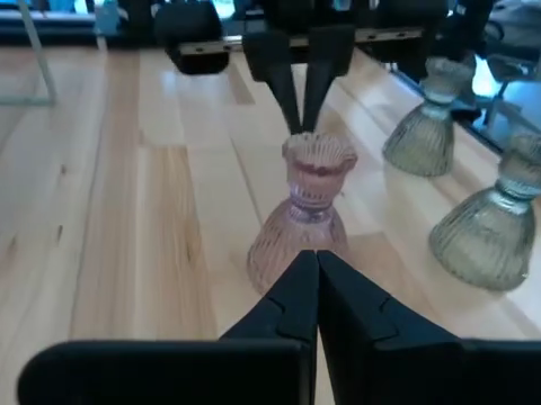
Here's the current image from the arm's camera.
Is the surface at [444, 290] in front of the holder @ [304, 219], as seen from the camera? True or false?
False

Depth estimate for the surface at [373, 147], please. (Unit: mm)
384 mm

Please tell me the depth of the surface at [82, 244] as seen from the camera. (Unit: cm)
25.1 cm

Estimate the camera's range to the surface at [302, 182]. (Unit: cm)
18.9 cm

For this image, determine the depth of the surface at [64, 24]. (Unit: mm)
565 mm

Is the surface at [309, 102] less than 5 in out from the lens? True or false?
False

